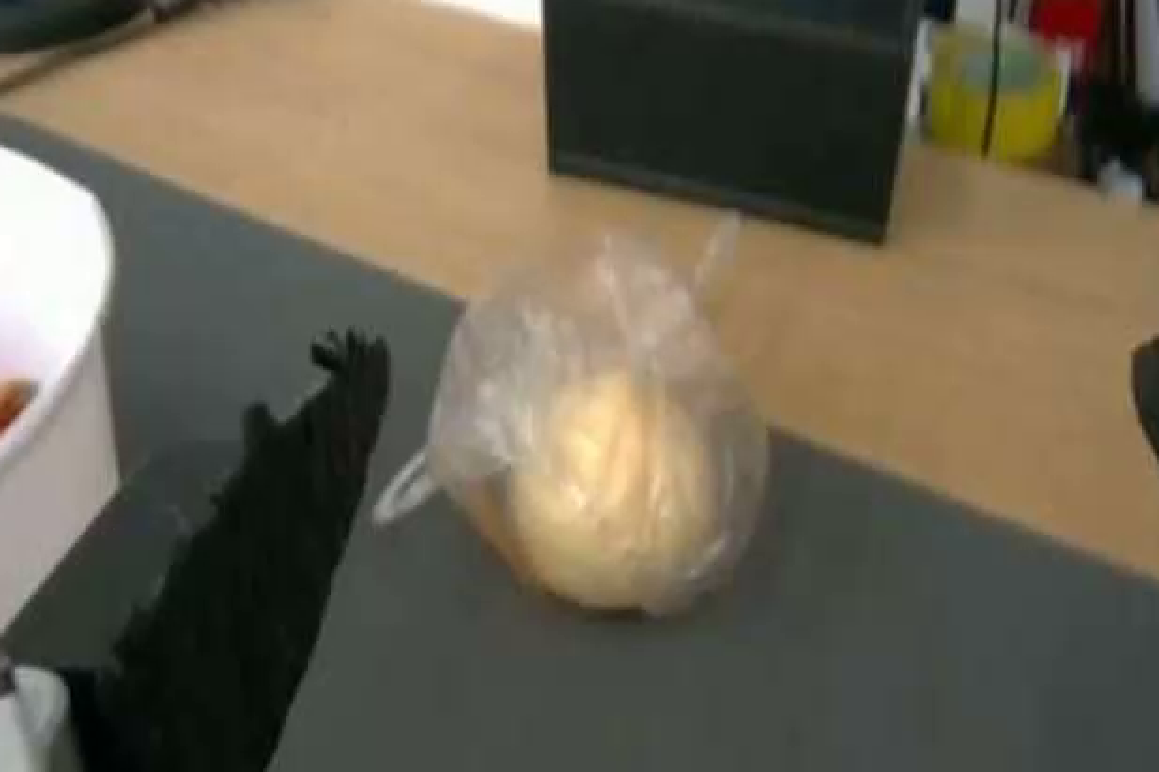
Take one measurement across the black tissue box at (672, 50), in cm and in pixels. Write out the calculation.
Physical size ~ 19.8 cm
Edges: (543, 24), (906, 99)
Size in pixels = sqrt((906 - 543)**2 + (99 - 24)**2) = 371 px
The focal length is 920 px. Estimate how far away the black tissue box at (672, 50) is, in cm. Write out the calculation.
Distance = focal length * physical size / size in pixels = 920 * 19.8 / 371 = 49.1 cm
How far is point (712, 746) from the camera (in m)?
0.297
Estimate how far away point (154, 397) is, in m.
0.395
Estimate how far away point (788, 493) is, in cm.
37.6
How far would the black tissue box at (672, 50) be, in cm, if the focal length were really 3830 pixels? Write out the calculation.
Distance = focal length * physical size / size in pixels = 3830 * 19.8 / 371 = 204.4 cm
